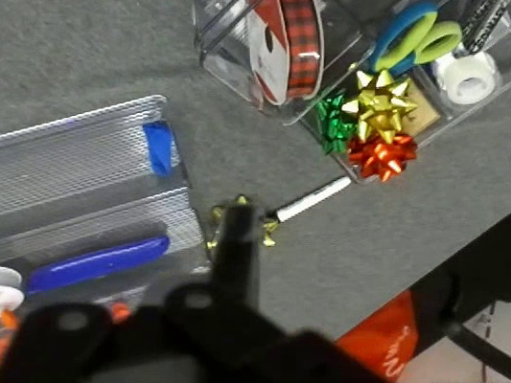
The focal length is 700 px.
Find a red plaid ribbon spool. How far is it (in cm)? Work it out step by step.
Position in the image: (286, 48)
Opposite edges: (249, 40), (321, 35)
Size in pixels = √((321 - 249)² + (40 - 35)²) = 72 px
Real size ≈ 5.1 cm
Depth = focal length × real size / size in pixels = 700 × 5.1 / 72 = 49.6 cm
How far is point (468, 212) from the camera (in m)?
0.860
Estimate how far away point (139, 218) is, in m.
0.676
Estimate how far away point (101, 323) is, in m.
0.107
